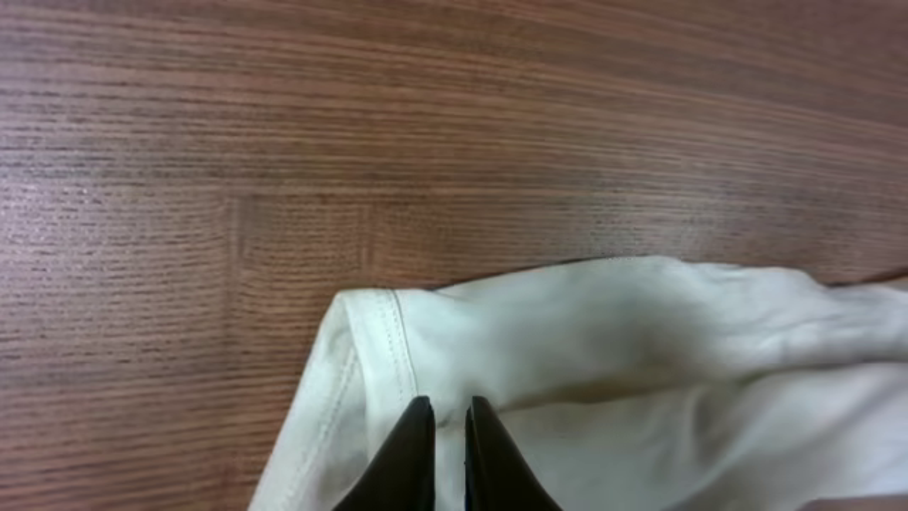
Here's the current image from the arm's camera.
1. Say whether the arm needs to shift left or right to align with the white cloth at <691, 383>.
Right
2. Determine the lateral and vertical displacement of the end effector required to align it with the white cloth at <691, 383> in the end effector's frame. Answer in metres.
Right 0.089 metres and down 0.045 metres
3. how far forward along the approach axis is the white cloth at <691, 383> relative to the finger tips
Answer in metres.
0.062 metres
